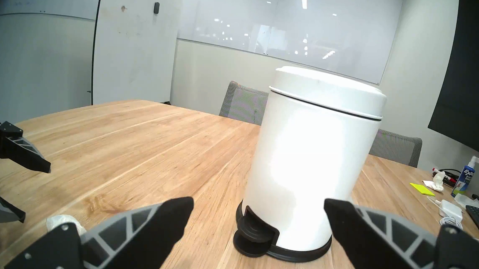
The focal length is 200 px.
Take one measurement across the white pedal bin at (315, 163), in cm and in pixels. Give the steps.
Actual size: about 15.0 cm
Opposite edges: (253, 155), (355, 183)
Size in the image = sqrt((355 - 253)^2 + (183 - 155)^2) = 106 px
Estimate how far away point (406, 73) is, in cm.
176.5
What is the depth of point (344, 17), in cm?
226.6
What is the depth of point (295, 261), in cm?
29.5
